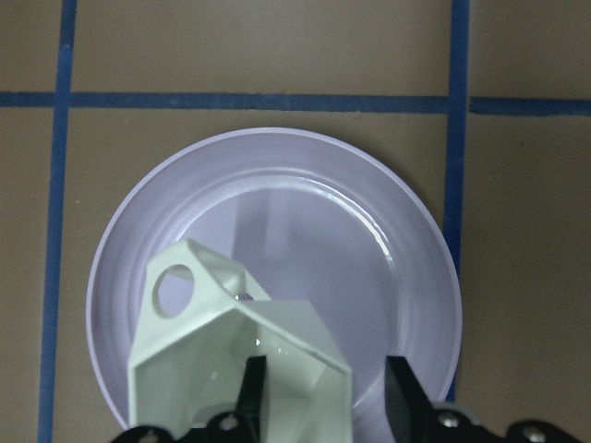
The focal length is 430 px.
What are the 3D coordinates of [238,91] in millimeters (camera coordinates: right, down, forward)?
(-36, -76, 252)

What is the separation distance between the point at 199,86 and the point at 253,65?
3.4cm

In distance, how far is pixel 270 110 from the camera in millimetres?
250

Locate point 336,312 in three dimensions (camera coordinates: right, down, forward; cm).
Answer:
(2.1, 5.1, 24.0)

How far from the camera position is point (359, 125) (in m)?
0.244

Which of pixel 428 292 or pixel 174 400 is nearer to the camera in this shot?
pixel 174 400

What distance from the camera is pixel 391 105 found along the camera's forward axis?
0.243m

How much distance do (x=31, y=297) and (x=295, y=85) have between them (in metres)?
0.208

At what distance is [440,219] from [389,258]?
0.038 m

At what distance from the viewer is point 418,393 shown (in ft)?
0.419

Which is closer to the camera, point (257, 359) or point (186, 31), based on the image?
point (257, 359)

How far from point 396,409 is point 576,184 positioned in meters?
0.171

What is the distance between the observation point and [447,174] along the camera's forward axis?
9.43 inches

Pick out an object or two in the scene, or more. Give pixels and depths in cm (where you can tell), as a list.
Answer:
- cup [232, 351]
- plate [305, 222]: 24.2 cm

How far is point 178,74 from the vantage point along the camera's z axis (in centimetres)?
25.5

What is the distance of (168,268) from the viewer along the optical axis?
0.653ft

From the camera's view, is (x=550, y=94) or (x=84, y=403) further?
(x=84, y=403)

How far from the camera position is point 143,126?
25.8 centimetres
